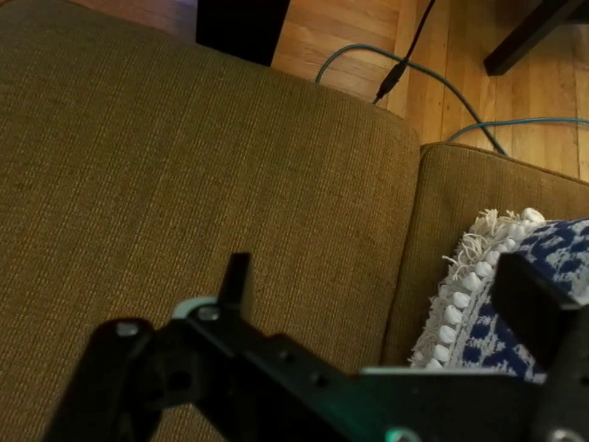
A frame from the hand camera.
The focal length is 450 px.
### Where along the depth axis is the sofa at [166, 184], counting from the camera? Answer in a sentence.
In this image, the depth of the sofa at [166, 184] is roughly 0.473 m.

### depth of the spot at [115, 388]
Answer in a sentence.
Looking through the camera, the spot at [115, 388] is about 0.087 m away.

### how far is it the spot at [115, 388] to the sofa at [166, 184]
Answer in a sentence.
The spot at [115, 388] and the sofa at [166, 184] are 0.405 m apart.

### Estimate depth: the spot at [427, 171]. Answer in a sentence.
The spot at [427, 171] lies at roughly 0.571 m from the camera.

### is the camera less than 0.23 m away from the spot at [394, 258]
nope

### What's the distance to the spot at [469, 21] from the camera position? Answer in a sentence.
Looking through the camera, the spot at [469, 21] is about 1.330 m away.

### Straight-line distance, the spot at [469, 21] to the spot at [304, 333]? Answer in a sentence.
The distance separating the spot at [469, 21] and the spot at [304, 333] is roughly 1.218 m.

